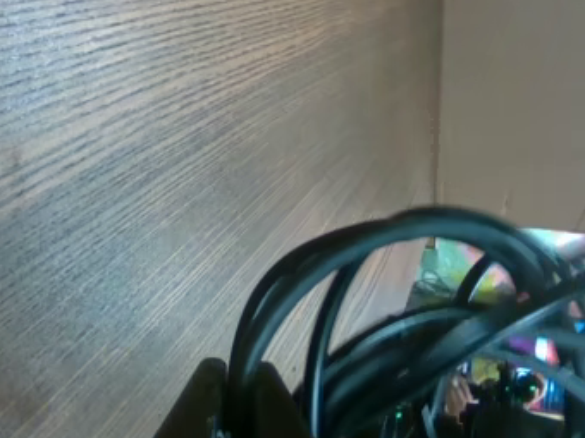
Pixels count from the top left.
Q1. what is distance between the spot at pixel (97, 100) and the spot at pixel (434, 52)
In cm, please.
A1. about 71.8 centimeters

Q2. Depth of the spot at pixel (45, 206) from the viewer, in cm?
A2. about 14.1 centimeters

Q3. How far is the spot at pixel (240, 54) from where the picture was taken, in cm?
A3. about 23.5 centimeters

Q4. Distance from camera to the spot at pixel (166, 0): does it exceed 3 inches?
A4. yes

